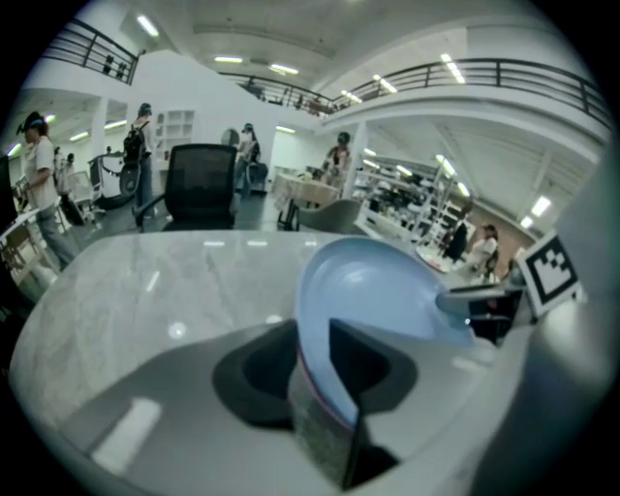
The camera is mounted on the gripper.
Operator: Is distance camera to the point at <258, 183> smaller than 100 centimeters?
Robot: No.
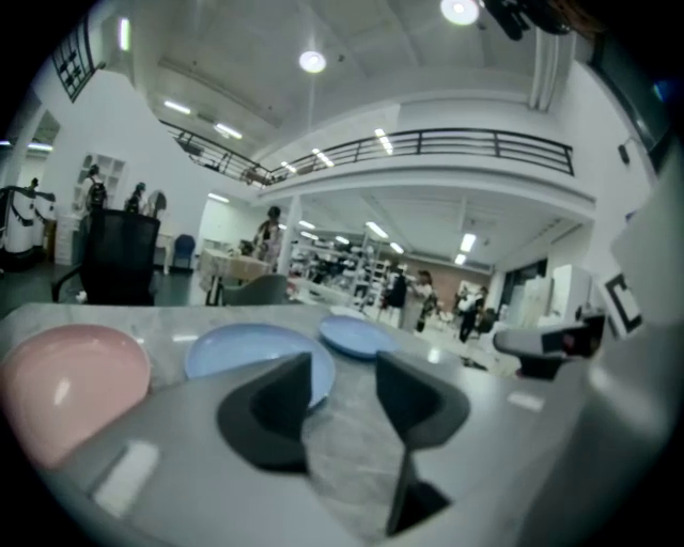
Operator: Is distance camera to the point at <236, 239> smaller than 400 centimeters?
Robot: No.
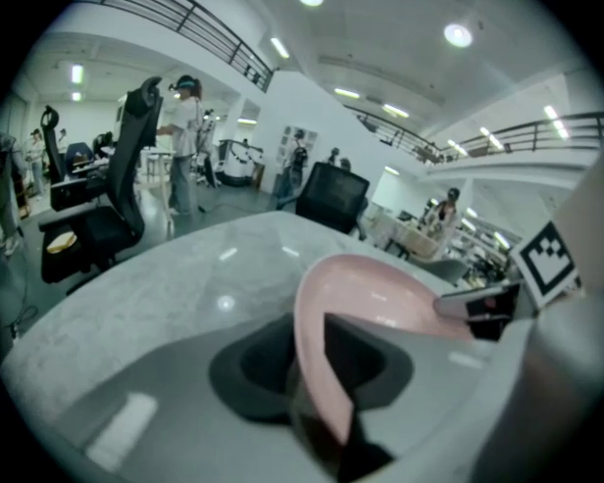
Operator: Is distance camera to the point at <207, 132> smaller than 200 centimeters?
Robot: Yes.
